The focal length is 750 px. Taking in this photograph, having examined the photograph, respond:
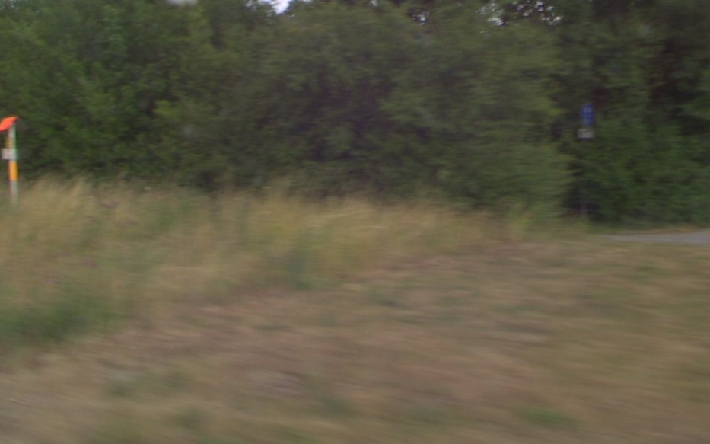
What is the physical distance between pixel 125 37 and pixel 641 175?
1282 centimetres

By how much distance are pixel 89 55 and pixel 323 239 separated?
11211 millimetres

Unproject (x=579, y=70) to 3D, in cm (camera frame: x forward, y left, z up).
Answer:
(1819, -558, 361)

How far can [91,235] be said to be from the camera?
9.30m

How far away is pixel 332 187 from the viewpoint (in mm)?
15045

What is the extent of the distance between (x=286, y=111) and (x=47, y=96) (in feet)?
22.0

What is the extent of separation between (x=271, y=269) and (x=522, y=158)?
267 inches

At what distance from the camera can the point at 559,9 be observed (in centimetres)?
1819

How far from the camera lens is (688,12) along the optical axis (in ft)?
56.5

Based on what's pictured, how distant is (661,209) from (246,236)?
12561mm

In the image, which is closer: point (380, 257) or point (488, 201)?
point (380, 257)

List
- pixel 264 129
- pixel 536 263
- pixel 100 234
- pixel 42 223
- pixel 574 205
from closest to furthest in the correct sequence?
1. pixel 100 234
2. pixel 536 263
3. pixel 42 223
4. pixel 264 129
5. pixel 574 205

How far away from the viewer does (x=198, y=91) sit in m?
17.6

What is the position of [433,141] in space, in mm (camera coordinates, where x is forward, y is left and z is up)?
(13736, -1451, 1440)

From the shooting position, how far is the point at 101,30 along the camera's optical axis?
20554 millimetres

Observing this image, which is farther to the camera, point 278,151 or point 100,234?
point 278,151

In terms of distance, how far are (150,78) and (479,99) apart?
347 inches

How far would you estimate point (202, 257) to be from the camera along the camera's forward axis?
322 inches

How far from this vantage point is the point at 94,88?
16.7m

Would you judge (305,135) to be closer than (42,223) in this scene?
No

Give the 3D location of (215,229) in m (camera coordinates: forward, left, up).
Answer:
(9.84, 1.82, -0.09)

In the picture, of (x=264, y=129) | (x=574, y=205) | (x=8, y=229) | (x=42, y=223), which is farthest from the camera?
(x=574, y=205)

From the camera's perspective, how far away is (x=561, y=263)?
9.13 m
